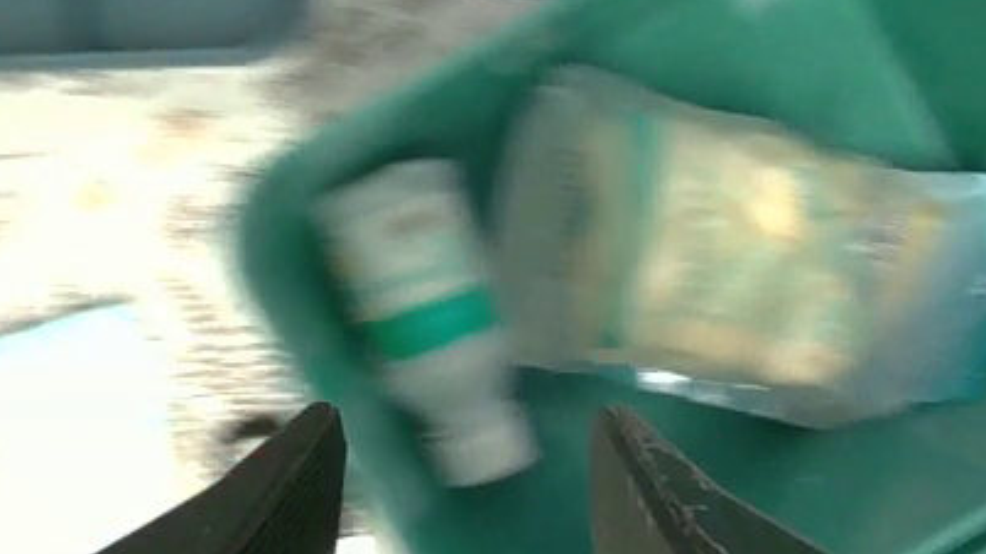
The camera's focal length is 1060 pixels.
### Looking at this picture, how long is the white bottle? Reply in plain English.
Best guess, 10.2cm.

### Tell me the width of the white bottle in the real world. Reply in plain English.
About 3.9cm, judging by the image.

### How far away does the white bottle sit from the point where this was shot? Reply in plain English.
I'd estimate 31.6cm.

